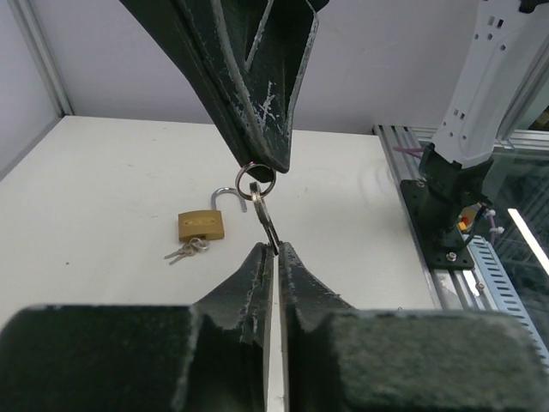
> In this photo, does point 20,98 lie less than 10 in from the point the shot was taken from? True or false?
False
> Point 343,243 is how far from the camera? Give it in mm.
520
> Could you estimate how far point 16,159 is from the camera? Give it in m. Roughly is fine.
0.63
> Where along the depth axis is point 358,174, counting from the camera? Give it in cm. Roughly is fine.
65
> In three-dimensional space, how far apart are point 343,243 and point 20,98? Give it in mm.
681
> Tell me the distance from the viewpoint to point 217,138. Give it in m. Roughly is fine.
0.71
